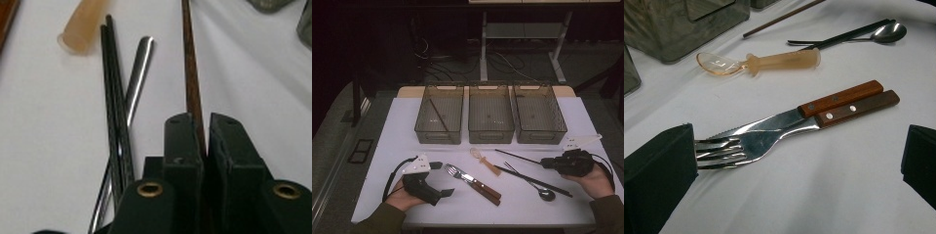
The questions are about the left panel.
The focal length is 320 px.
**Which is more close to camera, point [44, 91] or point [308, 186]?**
point [308, 186]

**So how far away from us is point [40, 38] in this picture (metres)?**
0.227

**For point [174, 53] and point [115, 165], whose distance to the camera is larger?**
point [174, 53]

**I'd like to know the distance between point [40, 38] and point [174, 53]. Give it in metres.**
0.098

